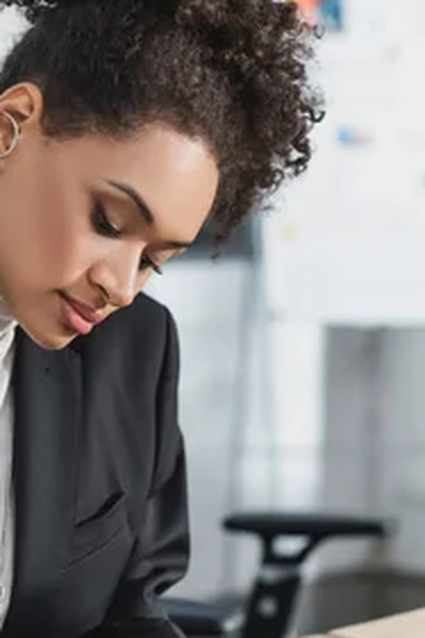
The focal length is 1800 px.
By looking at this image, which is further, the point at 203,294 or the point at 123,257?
the point at 203,294

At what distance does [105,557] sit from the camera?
1673 millimetres

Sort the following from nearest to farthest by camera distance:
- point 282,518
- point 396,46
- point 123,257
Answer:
point 123,257 → point 282,518 → point 396,46

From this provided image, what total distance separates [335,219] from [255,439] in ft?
2.72

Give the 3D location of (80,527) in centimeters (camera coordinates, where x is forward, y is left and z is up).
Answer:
(166, 12, -19)

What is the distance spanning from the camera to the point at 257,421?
4833mm

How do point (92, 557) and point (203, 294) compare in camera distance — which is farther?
point (203, 294)

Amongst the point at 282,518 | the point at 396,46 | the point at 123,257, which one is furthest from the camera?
the point at 396,46

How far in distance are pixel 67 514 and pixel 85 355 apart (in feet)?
0.56

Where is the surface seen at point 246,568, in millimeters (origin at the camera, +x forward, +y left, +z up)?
(4756, -90, -662)

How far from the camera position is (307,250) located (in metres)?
4.24

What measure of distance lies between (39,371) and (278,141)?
1.04 feet

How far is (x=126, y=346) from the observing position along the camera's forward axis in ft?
5.82

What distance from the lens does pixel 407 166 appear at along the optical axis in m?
4.29

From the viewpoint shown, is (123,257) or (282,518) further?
(282,518)

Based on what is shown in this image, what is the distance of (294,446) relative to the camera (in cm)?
490

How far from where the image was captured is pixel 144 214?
4.62 ft

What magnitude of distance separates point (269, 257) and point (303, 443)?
0.86m

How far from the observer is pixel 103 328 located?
177cm

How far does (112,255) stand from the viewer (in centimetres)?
143

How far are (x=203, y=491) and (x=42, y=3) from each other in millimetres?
3279

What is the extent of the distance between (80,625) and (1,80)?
1.66 ft

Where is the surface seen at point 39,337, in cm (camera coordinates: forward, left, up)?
(151, 15, -2)
